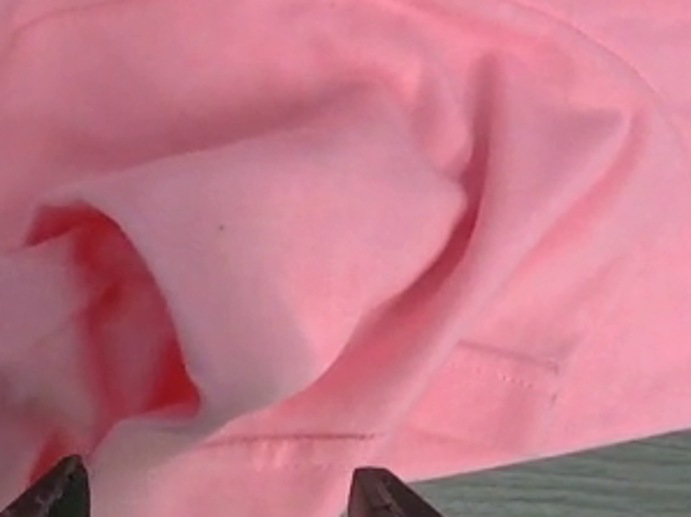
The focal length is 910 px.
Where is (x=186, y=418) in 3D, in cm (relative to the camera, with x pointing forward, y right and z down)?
(16.7, -3.0, 3.0)

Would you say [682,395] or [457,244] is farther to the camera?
[682,395]

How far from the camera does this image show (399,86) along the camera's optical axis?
20.3cm

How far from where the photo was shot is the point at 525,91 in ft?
0.70

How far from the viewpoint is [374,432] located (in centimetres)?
20.3

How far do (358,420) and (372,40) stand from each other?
81 mm

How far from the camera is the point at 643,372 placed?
26.0cm

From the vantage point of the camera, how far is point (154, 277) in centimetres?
16.1

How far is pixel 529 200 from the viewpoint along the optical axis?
0.21 metres

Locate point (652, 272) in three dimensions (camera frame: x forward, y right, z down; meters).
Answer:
(0.258, 0.083, 0.004)

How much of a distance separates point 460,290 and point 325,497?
54 millimetres

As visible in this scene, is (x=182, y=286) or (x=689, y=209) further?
(x=689, y=209)

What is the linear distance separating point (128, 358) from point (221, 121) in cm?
5.4

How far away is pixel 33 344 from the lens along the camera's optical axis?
0.532 ft

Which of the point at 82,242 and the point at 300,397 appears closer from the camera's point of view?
the point at 82,242

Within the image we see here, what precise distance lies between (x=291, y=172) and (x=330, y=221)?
0.01 meters

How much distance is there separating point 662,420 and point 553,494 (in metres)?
0.04

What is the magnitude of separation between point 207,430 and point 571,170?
0.10 metres

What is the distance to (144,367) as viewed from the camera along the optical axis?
169 mm

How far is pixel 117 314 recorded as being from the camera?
0.17m

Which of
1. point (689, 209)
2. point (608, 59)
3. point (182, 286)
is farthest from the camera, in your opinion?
point (689, 209)

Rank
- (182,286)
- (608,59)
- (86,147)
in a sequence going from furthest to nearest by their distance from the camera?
(608,59) > (86,147) > (182,286)

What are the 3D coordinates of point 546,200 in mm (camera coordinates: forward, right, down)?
(212, 44, -12)
